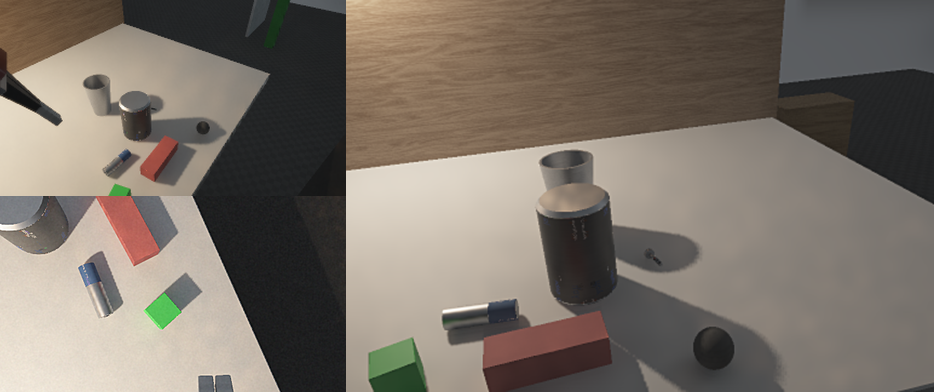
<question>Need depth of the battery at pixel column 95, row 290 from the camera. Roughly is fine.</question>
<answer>40 centimetres</answer>
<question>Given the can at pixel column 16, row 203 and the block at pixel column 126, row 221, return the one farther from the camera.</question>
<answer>the block</answer>
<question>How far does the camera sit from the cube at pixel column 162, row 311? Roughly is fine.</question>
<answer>39 centimetres</answer>
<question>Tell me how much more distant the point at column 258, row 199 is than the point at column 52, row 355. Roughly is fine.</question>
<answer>44 centimetres</answer>
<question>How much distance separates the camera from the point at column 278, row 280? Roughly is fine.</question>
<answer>91 centimetres</answer>
